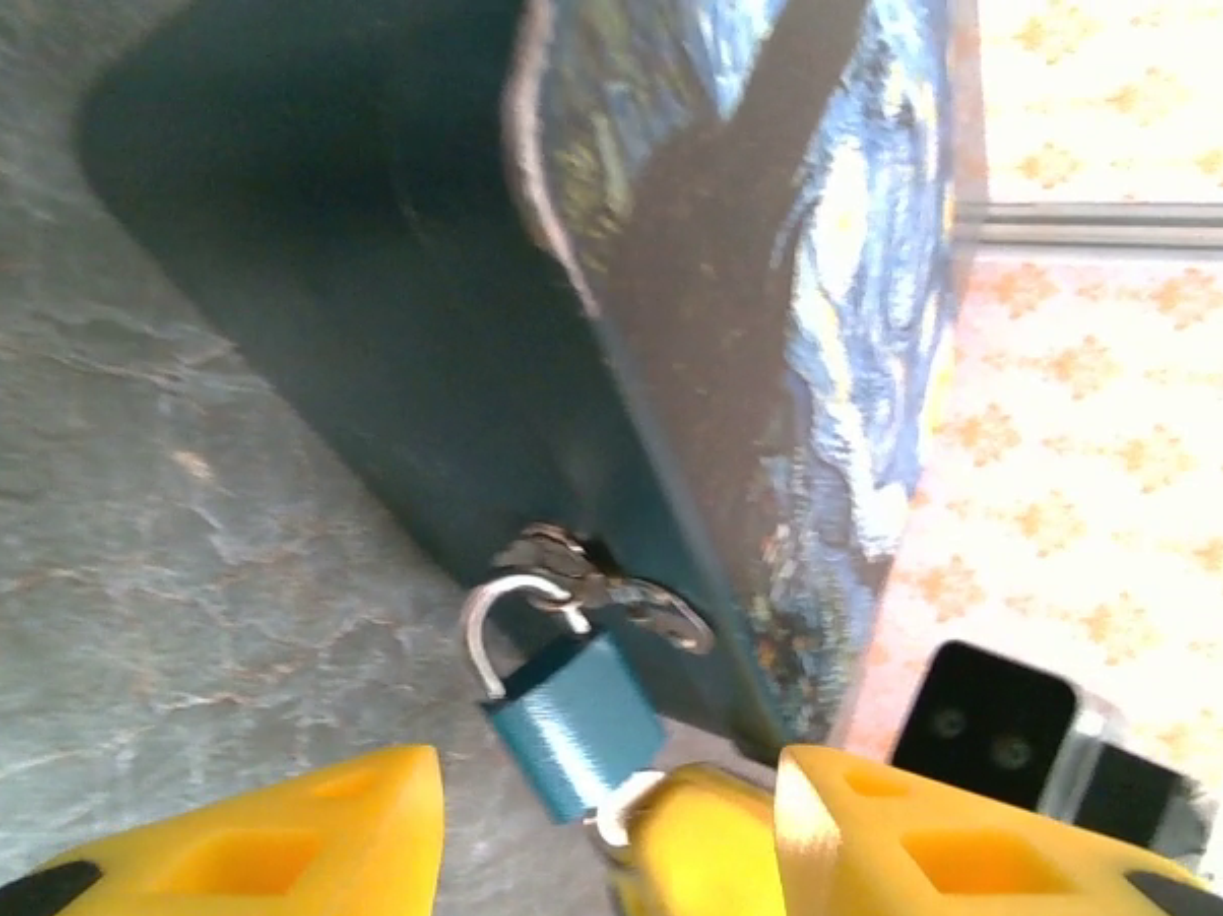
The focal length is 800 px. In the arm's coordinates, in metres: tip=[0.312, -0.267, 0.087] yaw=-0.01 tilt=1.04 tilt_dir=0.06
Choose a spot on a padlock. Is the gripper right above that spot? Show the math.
Padlock: at (573, 715)
Where the gripper would land: (217, 619)
Offset right in the image ≈ 0.023 m
Offset up in the image ≈ -0.014 m
Image right, in the arm's axes = (cos(yaw), sin(yaw)) = (cos(-0.01), sin(-0.01)) = (1.000, -0.010)
Image up, in the arm's axes = (-sin(yaw), cos(yaw)) = (0.010, 1.000)
Move = offset right × image right + offset up × image up = 0.023 × (1.000, -0.010) + (-0.014) × (0.010, 1.000) = (0.023, -0.014) m
New position = tip + move = (0.312, -0.267) + (0.023, -0.014) = (0.335, -0.281) m
Length of the move = √(0.023² + (-0.014)²) = 0.027 m
Lined up (within 0.02 m)? 0.027 ≥ 0.02, so no
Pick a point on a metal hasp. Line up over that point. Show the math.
Metal hasp: at (618, 590)
Where the gripper would land: (217, 619)
Offset right in the image ≈ 0.028 m
Offset up in the image ≈ 0.009 m
Image right, in the arm's axes = (cos(yaw), sin(yaw)) = (cos(-0.01), sin(-0.01)) = (1.000, -0.010)
Image up, in the arm's axes = (-sin(yaw), cos(yaw)) = (0.010, 1.000)
Move = offset right × image right + offset up × image up = 0.028 × (1.000, -0.010) + 0.009 × (0.010, 1.000) = (0.028, 0.009) m
New position = tip + move = (0.312, -0.267) + (0.028, 0.009) = (0.340, -0.258) m
Length of the move = √(0.028² + 0.009²) = 0.029 m
Lined up to begin with (within 0.02 m)? 0.029 ≥ 0.02, so no
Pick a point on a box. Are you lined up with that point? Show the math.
Box: at (750, 305)
Where the gripper would land: (217, 619)
Offset right in the image ≈ 0.035 m
Offset up in the image ≈ 0.050 m
Image right, in the arm's axes = (cos(yaw), sin(yaw)) = (cos(-0.01), sin(-0.01)) = (1.000, -0.010)
Image up, in the arm's axes = (-sin(yaw), cos(yaw)) = (0.010, 1.000)
Move = offset right × image right + offset up × image up = 0.035 × (1.000, -0.010) + 0.050 × (0.010, 1.000) = (0.036, 0.050) m
New position = tip + move = (0.312, -0.267) + (0.036, 0.050) = (0.348, -0.217) m
Length of the move = √(0.036² + 0.050²) = 0.062 m
Lined up (within 0.02 m)? 0.062 ≥ 0.02, so no
